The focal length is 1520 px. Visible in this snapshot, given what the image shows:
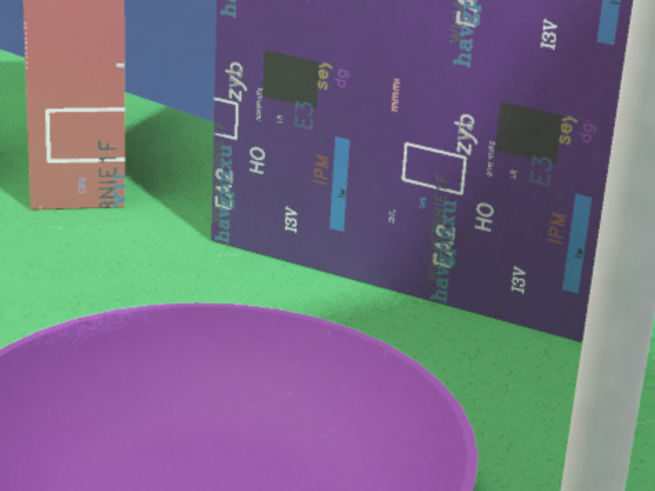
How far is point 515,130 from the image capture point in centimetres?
52.6

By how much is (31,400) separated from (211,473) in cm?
6.0

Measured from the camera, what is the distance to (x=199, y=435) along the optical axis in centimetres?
47.4

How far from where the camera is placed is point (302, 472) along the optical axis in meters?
0.459

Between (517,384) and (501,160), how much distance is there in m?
0.079

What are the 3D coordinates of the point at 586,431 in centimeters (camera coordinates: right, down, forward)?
(4.5, 3.2, 26.2)

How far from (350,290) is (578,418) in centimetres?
31.4

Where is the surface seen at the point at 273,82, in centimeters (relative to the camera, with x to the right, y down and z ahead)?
(-2.0, -6.1, 56.3)

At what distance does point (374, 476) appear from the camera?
452mm

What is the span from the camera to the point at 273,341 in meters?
0.493

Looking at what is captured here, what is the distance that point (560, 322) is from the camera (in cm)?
54.7

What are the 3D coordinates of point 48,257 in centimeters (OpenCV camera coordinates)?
(-10.7, 0.4, 58.5)

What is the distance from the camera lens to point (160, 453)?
464 mm

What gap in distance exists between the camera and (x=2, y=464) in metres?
0.440

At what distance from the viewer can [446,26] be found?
523 millimetres

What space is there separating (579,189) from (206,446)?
0.159 metres
